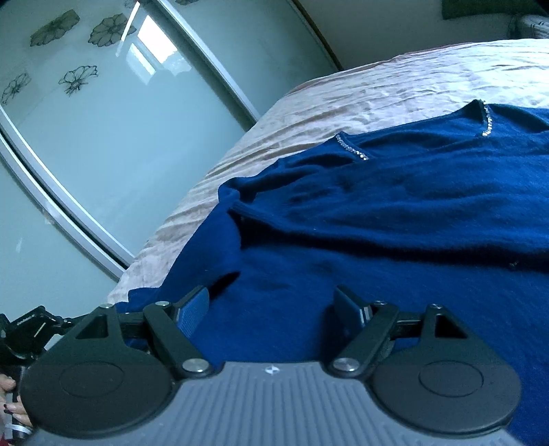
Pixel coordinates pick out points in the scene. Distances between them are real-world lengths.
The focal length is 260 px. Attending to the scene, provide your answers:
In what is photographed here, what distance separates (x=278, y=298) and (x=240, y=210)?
4.53 inches

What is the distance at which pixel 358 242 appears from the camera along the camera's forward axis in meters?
0.176

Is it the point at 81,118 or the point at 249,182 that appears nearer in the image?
the point at 249,182

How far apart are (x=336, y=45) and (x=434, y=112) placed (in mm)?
1420

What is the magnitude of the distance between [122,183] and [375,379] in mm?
860

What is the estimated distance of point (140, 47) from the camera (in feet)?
2.185

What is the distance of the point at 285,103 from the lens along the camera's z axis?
2.120ft

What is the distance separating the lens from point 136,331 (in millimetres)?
82

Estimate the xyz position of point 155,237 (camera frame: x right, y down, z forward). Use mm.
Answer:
(-233, 16, 472)

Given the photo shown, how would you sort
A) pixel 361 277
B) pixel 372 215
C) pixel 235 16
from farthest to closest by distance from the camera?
pixel 235 16, pixel 372 215, pixel 361 277

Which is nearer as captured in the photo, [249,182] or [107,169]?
[249,182]

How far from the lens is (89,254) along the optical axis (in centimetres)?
63.7

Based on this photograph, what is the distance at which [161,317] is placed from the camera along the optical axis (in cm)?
8.0

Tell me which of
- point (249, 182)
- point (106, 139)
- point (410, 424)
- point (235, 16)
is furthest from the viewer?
point (235, 16)

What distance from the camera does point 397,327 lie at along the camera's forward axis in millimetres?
86

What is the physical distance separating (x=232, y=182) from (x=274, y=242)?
156 millimetres

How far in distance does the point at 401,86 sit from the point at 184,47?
85.8cm

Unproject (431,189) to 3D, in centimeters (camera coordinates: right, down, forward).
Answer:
(11.8, -3.0, 16.4)

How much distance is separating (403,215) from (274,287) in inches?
4.36

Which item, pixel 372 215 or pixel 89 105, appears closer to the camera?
pixel 372 215

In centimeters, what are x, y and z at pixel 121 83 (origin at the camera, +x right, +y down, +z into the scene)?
(-51.8, -50.1, 65.6)

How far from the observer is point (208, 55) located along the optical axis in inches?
31.77

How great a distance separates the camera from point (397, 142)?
24.1 cm
